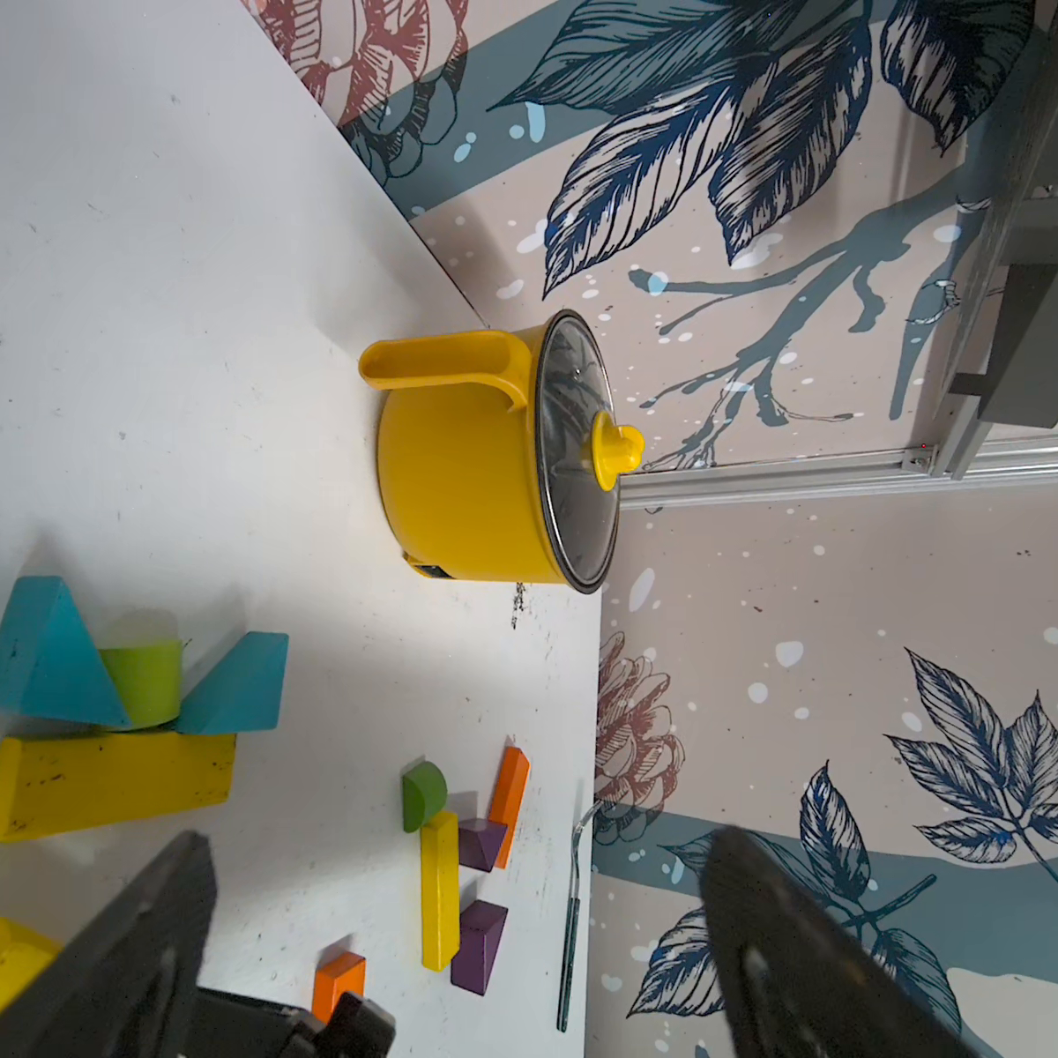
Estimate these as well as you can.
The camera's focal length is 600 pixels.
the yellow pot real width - 17.1 centimeters
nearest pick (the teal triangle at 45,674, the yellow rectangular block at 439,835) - The teal triangle
